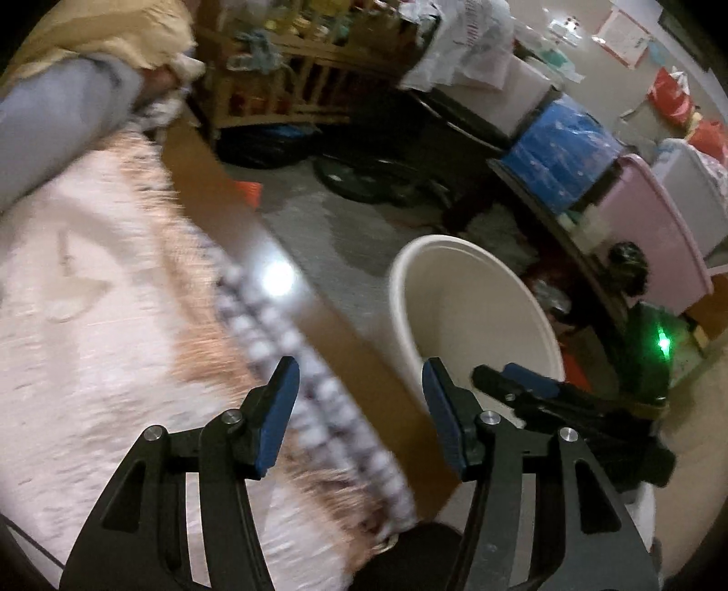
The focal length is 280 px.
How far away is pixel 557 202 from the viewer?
2.320 feet

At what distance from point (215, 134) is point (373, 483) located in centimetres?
101.8

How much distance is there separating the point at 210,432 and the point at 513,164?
1.02m

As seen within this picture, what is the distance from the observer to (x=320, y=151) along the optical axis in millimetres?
1114

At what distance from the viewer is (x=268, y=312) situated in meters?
0.17

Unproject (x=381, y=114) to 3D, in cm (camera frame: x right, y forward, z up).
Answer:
(10.0, 113.9, 86.2)

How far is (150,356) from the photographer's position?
0.452ft

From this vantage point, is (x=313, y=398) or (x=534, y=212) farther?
(x=534, y=212)

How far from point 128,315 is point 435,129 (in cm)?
131.7

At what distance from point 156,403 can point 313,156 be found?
1.21 metres

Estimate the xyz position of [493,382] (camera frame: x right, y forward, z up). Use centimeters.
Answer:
(9.5, 17.7, -6.2)

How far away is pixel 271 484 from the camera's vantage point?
123 mm

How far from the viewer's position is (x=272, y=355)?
155 millimetres

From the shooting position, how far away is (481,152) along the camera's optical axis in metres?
0.91

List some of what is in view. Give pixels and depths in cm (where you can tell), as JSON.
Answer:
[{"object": "pink tub", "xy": [651, 237]}, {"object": "bin", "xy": [437, 240], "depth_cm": 32.1}, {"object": "blue box", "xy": [564, 146], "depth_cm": 61.9}, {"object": "pale blanket", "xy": [91, 318]}]

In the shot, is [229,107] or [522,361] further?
[229,107]

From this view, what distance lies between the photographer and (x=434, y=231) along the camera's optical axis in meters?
1.09

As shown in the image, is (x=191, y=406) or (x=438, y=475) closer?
(x=191, y=406)
